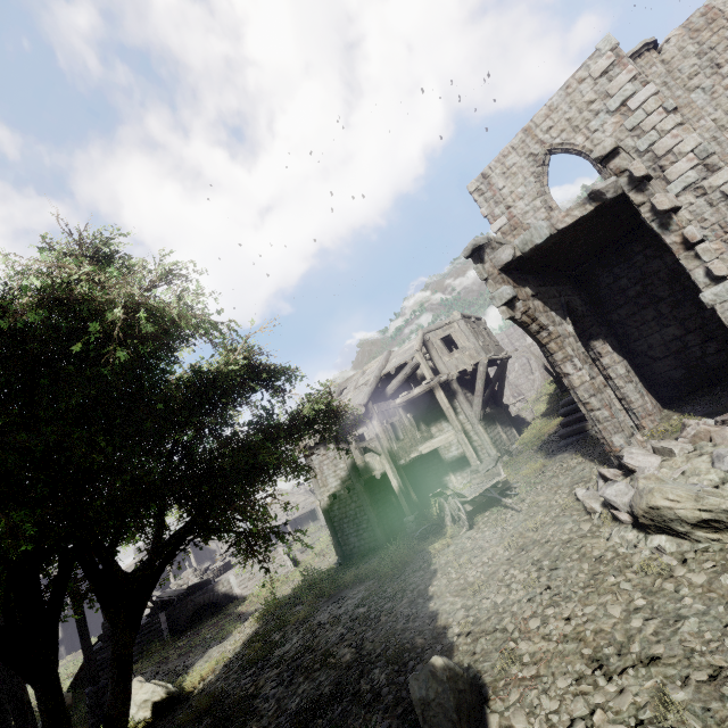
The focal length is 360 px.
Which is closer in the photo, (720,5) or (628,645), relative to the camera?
(628,645)

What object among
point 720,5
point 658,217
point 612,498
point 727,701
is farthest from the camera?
point 720,5

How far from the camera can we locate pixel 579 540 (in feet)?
23.6

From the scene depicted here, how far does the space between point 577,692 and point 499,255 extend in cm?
828

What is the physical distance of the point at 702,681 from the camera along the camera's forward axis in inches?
143

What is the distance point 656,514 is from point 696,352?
8.44 m

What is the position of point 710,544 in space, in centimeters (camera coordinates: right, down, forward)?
(494, 257, 520)

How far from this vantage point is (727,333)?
10.5 m

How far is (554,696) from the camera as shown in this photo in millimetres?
4359

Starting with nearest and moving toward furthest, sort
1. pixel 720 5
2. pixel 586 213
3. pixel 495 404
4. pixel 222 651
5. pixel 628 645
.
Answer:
1. pixel 628 645
2. pixel 586 213
3. pixel 720 5
4. pixel 222 651
5. pixel 495 404

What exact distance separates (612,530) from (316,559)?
75.3 feet

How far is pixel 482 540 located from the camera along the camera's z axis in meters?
10.1

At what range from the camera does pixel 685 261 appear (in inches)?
299

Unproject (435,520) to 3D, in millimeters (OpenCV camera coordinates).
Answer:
(2997, 6593, 15344)

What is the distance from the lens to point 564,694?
431cm

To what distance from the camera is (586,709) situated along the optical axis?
397 cm

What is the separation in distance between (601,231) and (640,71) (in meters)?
5.55

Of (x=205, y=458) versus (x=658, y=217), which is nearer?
(x=205, y=458)

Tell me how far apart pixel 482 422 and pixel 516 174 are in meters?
11.9

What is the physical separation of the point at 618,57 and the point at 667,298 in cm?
764

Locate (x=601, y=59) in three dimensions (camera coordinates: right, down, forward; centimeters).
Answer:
(754, -967, 1157)

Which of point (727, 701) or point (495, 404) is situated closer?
point (727, 701)

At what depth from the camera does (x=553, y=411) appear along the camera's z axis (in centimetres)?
2497
